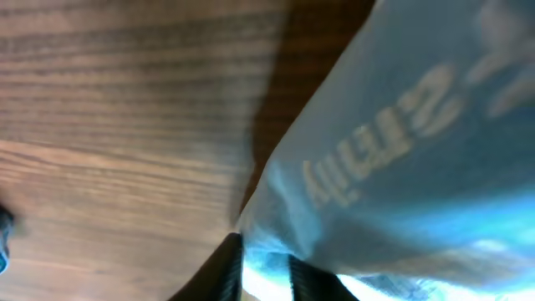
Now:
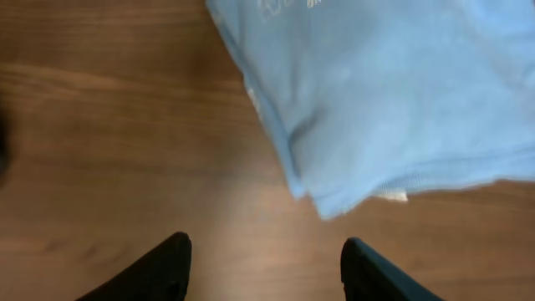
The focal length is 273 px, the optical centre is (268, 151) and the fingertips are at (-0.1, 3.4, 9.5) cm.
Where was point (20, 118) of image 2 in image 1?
[4, 186]
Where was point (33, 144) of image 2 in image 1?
[36, 208]
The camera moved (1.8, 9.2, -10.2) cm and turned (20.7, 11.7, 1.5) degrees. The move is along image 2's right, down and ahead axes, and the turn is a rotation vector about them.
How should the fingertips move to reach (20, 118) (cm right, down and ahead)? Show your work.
Same point in image 1: (4, 186)
Lens distortion: small
Without the rotation = (4, 186) rotated by (-20.7, -11.7, -1.5) degrees = (-191, 338)
Parallax in y = 338 - 118 = 220 px
Pixels from centre = 338 - 151 = 187 px
Depth = (focal length * move down - pixels from centre * move ahead) / parallax = (273 * 9.2 - 187 * (-10.2)) / 220 = (2511.6 - (-1907.4)) / 220 = 4419 / 220 = 20.1 cm
Right of the camera ~ -18.5 cm
Down from the camera ~ -2.5 cm
From the fingertips = (right, down, depth) - fingertips = (-18.5, -2.5, 20.1) - (-0.1, 3.4, 9.5) = (-18.4, -5.9, 10.6) cm
Between the fingers? no
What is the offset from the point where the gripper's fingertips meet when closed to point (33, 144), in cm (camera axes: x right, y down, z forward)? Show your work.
Same point in image 1: (36, 208)
Lens distortion: small
Without the rotation = (36, 208) rotated by (-20.7, -11.7, -1.5) degrees = (-145, 371)
Parallax in y = 371 - 144 = 227 px
Pixels from centre = 371 - 151 = 220 px
Depth = (focal length * move down - pixels from centre * move ahead) / parallax = (273 * 9.2 - 220 * (-10.2)) / 227 = (2511.6 - (-2244)) / 227 = 4755.6 / 227 = 20.9 cm
Right of the camera ~ -18.3 cm
Down from the camera ~ -0.6 cm
From the fingertips = (right, down, depth) - fingertips = (-18.3, -0.6, 20.9) - (-0.1, 3.4, 9.5) = (-18.2, -4.0, 11.4) cm
Between the fingers? no
